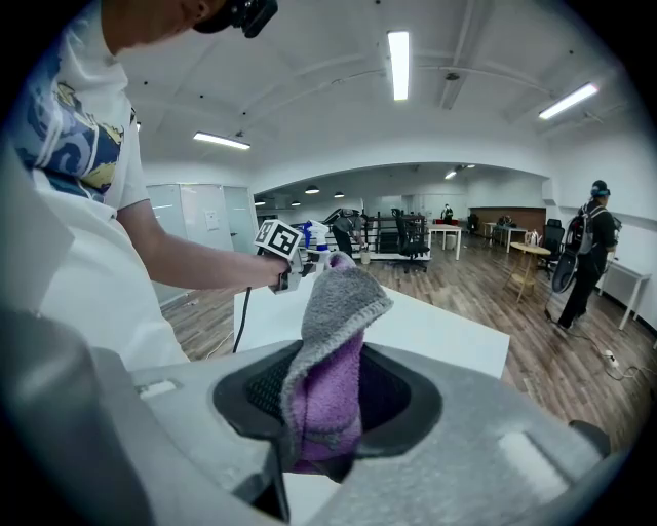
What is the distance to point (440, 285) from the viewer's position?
207.8 centimetres

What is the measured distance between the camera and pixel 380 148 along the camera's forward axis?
9.076 feet

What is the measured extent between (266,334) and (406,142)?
3.909 m

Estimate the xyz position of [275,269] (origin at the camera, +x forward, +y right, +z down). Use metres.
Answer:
(0.330, -0.120, 0.011)

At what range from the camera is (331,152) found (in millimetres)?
3097

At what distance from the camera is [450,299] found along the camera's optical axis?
5.522 ft

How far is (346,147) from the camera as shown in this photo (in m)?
2.959

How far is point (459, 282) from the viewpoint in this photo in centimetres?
204.7

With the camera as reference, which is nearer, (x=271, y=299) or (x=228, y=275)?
(x=228, y=275)

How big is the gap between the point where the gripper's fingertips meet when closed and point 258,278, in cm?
25.3

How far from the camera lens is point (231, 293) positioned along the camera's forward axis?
253.3 centimetres

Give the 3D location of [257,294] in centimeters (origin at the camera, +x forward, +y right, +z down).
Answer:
(69.8, -35.2, 14.1)

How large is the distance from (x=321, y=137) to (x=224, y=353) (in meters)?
4.264

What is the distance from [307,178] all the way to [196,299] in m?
3.596

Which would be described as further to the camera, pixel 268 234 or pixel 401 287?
pixel 401 287

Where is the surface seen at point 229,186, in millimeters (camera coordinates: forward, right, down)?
(3480, -2712, -2106)

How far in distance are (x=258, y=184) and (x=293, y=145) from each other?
5.039 ft

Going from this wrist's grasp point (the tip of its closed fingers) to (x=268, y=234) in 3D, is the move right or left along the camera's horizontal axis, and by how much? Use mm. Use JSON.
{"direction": "left", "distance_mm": 120}

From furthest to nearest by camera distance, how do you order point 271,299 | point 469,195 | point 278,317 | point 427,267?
1. point 469,195
2. point 427,267
3. point 271,299
4. point 278,317

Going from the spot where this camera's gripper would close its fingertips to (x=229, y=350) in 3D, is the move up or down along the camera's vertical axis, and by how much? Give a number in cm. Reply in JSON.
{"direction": "down", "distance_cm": 77.2}

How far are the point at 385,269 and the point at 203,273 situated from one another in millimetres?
3077

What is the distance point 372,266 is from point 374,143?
8.817 feet

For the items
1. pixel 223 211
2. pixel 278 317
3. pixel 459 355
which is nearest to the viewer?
pixel 459 355

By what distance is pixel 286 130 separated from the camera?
121.16 inches

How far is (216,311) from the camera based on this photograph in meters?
1.946

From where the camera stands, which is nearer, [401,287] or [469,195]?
[401,287]

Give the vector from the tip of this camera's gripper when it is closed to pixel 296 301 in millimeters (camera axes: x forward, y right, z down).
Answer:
(501, -131, 94)
